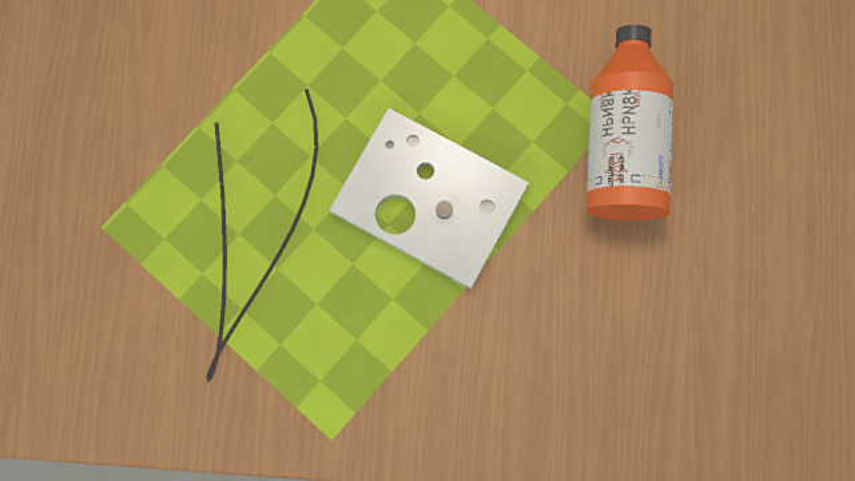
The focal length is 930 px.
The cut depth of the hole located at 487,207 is 0.7 centimetres.
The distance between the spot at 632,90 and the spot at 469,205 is 16.5 centimetres.
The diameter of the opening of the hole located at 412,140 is 1.1 centimetres.
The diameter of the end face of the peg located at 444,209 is 1.5 centimetres.
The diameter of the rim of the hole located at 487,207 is 1.4 centimetres.
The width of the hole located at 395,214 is 3.5 centimetres.
